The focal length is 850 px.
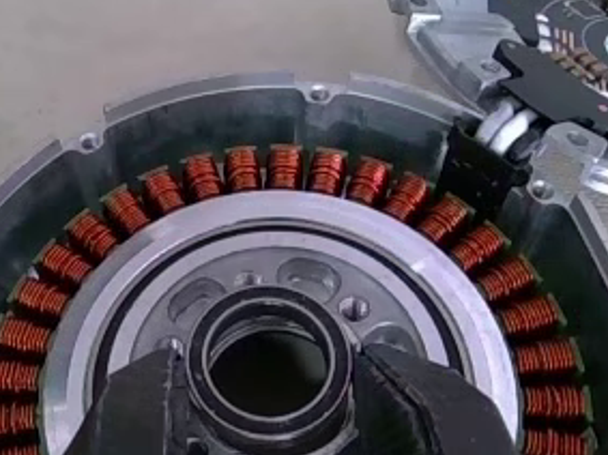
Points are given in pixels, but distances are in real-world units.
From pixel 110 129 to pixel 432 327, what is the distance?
0.173ft

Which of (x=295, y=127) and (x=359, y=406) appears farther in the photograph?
(x=295, y=127)

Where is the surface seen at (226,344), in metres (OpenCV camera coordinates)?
(-0.010, 0.015, 0.108)

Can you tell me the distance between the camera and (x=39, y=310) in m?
0.11

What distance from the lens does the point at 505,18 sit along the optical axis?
0.14 m

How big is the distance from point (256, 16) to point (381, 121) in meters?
0.05

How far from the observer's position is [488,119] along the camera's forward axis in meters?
0.12

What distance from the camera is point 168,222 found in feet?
0.37

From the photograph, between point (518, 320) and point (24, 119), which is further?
point (24, 119)

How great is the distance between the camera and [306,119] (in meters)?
0.13

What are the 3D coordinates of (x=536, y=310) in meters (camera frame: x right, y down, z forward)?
(0.030, 0.011, 0.114)

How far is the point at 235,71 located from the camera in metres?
0.16

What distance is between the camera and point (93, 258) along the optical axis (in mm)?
114

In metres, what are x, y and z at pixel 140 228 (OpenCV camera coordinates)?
(-0.023, 0.000, 0.115)

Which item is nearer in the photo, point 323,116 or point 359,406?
point 359,406

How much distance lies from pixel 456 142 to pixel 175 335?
48mm

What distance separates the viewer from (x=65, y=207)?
4.73 inches

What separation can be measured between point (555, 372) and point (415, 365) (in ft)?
0.10

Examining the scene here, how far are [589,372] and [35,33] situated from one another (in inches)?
4.45

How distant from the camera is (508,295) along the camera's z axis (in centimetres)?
11.5
